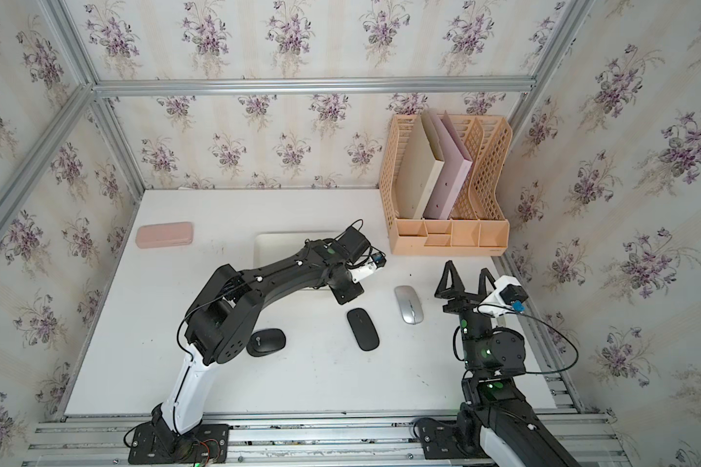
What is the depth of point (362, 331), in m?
0.893
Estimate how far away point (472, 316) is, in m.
0.686
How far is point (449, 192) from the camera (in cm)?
95.7
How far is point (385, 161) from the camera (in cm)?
119.3
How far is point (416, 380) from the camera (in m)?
0.837
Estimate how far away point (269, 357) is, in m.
0.860
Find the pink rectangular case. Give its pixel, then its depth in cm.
(181, 234), 109.0 cm
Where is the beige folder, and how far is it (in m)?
(420, 159), 1.025 m
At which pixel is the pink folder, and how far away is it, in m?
(457, 161), 0.896 m
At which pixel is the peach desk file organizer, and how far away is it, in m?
(477, 224), 1.024 m
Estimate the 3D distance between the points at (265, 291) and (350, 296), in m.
0.322
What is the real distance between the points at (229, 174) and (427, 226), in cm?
66.5
